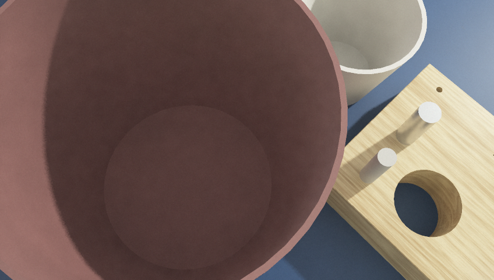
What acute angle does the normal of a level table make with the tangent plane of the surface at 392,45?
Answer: about 9 deg
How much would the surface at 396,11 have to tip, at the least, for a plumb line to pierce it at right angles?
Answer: about 80 deg
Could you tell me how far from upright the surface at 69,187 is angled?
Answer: about 15 deg
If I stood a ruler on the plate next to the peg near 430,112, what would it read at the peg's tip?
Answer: about 4 centimeters
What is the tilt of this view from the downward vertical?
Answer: about 19 deg
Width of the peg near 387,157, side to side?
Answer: about 1 centimeter
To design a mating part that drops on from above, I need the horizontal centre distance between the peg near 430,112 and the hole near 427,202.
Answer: about 5 centimeters
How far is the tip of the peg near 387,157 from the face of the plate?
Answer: about 4 centimeters
